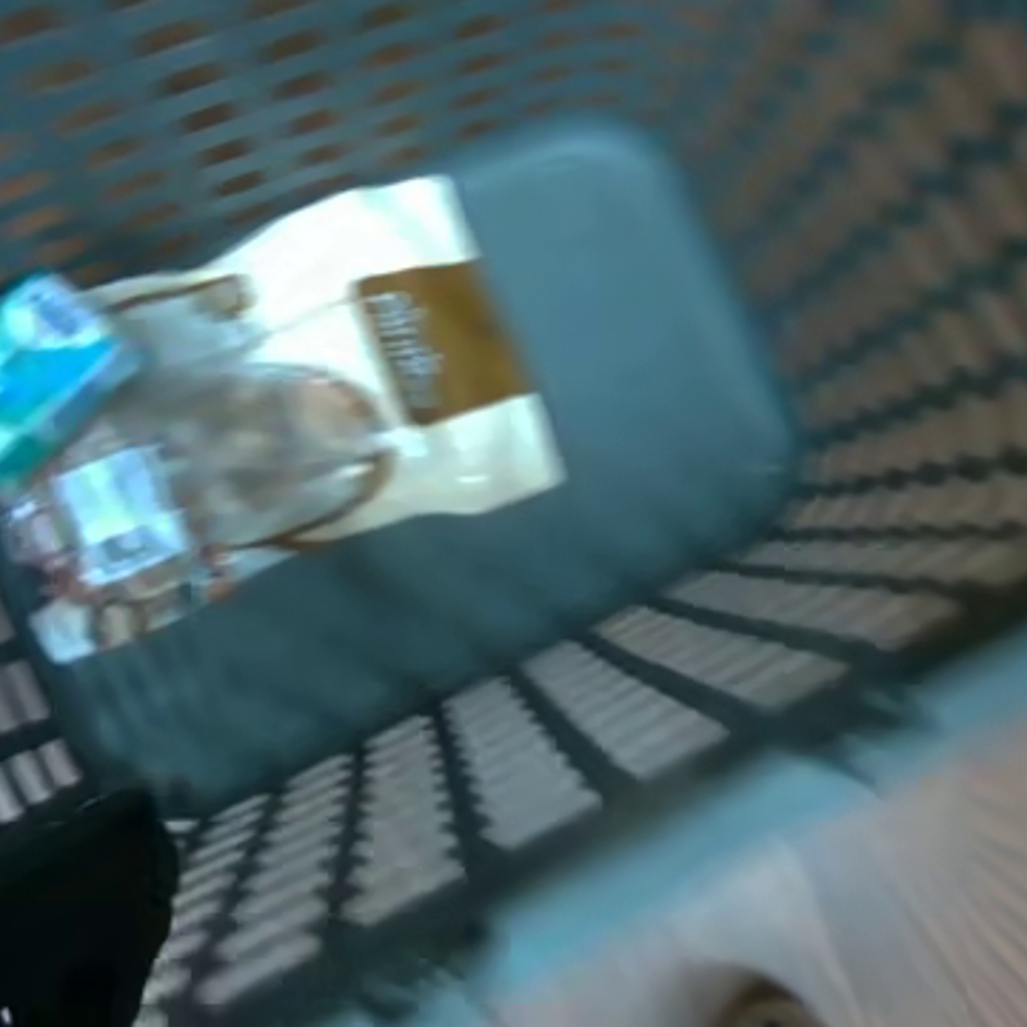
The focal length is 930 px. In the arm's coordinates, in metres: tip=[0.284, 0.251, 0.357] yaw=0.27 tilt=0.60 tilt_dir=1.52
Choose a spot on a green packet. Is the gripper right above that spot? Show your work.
Green packet: pixel (4, 400)
Spot straight below the gripper: (446, 668)
Gap right in the image ≈ -0.174 m
Gap up in the image ≈ 0.104 m
Image right, in the arm's axes = (cos(yaw), sin(yaw)) = (cos(0.27), sin(0.27)) = (0.964, 0.267)
Image up, in the arm's axes = (-sin(yaw), cos(yaw)) = (-0.267, 0.964)
Move = gap right · image right + gap up · image up = -0.174 · (0.964, 0.267) + 0.104 · (-0.267, 0.964) = (-0.196, 0.054) m
New position = tip + move = (0.284, 0.251) + (-0.196, 0.054) = (0.088, 0.305) m
Distance to move = √((-0.196)² + 0.054²) = 0.203 m
Lined up (within 0.02 m)? 0.203 ≥ 0.02, so no
